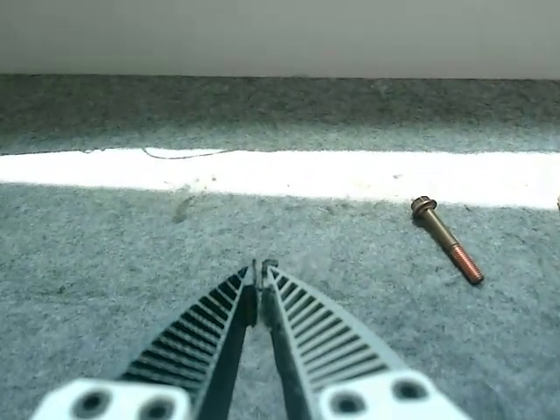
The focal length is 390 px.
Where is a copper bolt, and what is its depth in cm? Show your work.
Pixel: (423, 206)
Opposite edges: (415, 199), (483, 277)
Apparent size = sqrt((483 - 415)^2 + (277 - 199)^2) = 103 px
Actual size ≈ 7.2 cm
Depth = focal length * actual size / apparent size = 390 * 7.2 / 103 = 27.3 cm
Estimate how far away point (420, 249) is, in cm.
29.0
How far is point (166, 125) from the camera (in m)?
0.391
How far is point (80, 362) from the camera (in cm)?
22.9
